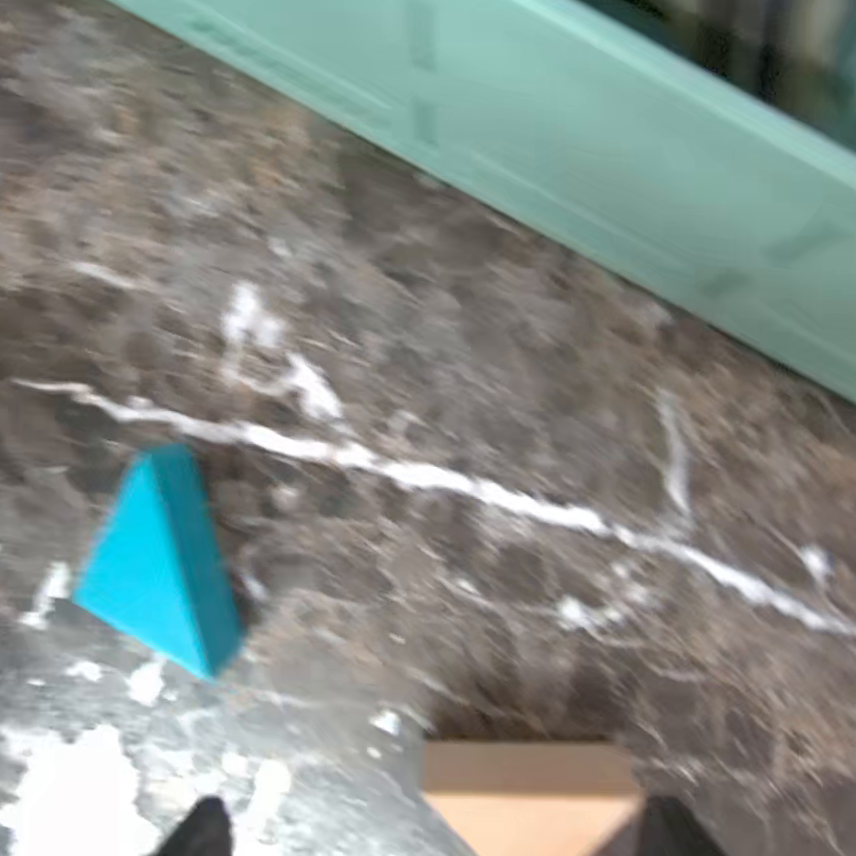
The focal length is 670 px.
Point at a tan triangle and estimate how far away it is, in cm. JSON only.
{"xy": [535, 803], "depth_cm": 17.1}
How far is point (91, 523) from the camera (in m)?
0.20
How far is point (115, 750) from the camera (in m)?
0.20
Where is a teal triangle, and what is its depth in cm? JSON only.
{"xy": [155, 586], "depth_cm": 16.7}
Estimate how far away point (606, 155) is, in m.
0.13
